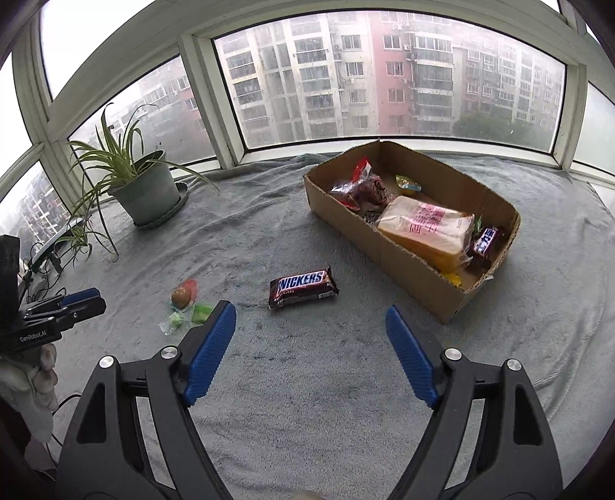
1. Which is farther away in this picture, the potted spider plant at [143, 190] or the grey blanket at [307, 384]? Answer in JSON.
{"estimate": "potted spider plant"}
2. Which is farther away in this picture, the red snack bag at [363, 189] or the bread loaf at [426, 226]? Answer in JSON.
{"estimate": "red snack bag"}
3. Which is farther away in this picture, the spot at pixel [337, 308] or the spot at pixel [187, 56]? Answer in JSON.
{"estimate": "spot at pixel [187, 56]"}
4. Which is farther away in this picture, the cardboard box at [347, 215] or the spot at pixel [228, 434]? Answer in JSON.
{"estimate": "cardboard box at [347, 215]"}
5. Which is farther away in this picture, the spot at pixel [207, 294] or the spot at pixel [151, 165]? Answer in JSON.
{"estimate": "spot at pixel [151, 165]"}
6. The spot at pixel [315, 45] is how far from the camera? In mm, please. Answer in JSON.
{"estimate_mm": 325}
7. What is the depth value of the spot at pixel [250, 254]? In mm, please. Answer in JSON.
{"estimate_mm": 312}
8. Between the potted spider plant at [143, 190] and the grey blanket at [307, 384], how far is it? In mm, please. Answer in JSON.
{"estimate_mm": 413}
